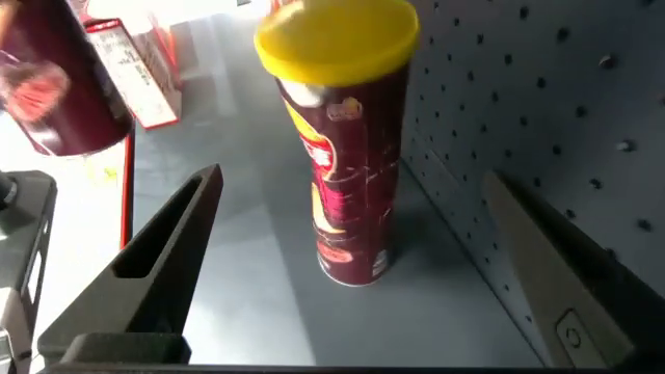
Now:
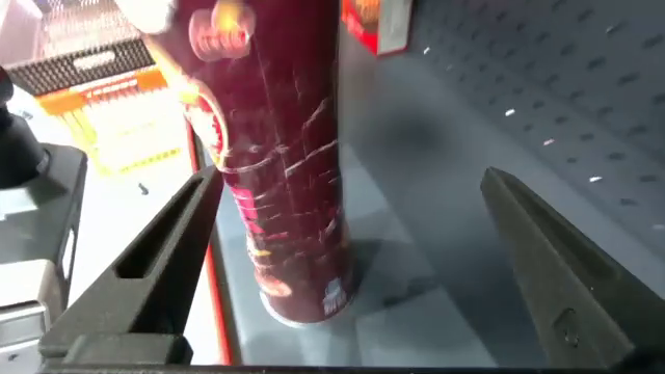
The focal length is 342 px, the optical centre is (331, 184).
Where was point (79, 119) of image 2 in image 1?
hidden
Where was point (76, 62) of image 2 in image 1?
hidden
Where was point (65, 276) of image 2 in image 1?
[32, 300]
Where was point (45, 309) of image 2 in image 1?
[8, 333]
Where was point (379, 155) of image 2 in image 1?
[286, 203]
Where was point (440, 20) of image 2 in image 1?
hidden
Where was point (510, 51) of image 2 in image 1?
[412, 99]
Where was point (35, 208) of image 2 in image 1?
[4, 237]
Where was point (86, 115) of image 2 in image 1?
hidden
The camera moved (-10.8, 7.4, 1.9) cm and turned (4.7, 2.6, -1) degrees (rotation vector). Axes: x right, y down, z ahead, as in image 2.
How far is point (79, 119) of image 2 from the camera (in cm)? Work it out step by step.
Same point in image 1: hidden, so can't triangulate
Depth by eye ≈ 77.2 cm
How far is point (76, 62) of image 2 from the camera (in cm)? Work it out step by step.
Same point in image 1: hidden, so can't triangulate
Depth by eye ≈ 72.4 cm
